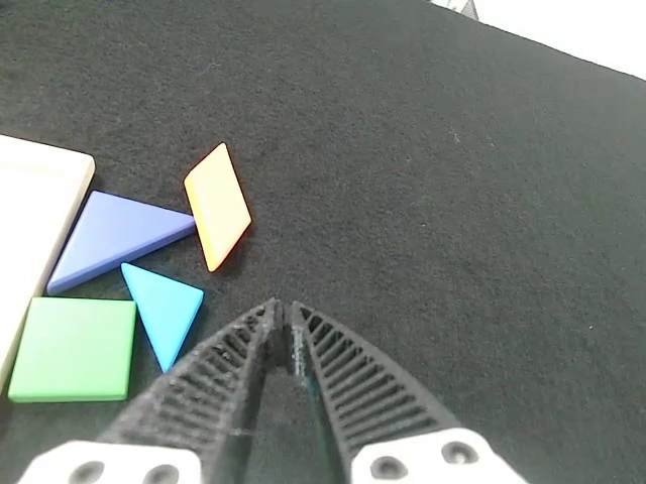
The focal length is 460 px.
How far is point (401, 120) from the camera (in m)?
0.281
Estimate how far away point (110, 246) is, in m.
0.185
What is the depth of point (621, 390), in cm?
22.9
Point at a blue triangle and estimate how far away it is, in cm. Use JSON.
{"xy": [162, 307], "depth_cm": 17.8}
